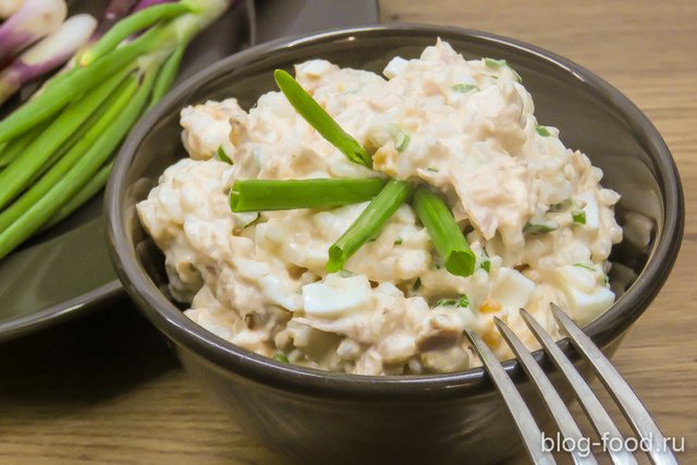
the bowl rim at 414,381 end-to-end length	12.7 cm
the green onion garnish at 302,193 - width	0.6 cm
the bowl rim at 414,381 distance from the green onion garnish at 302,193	5.9 cm
